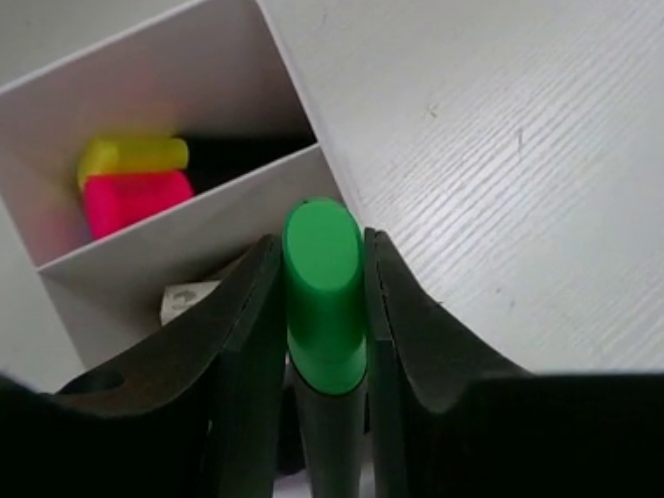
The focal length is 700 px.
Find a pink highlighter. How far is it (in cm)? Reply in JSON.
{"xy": [116, 199], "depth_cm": 22.5}
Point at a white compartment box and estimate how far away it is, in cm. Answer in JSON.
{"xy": [202, 67], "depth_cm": 22.6}
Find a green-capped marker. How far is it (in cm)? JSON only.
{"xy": [323, 246], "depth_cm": 13.0}
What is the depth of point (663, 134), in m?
0.300
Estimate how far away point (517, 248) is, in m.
0.295
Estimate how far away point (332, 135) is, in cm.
32.5
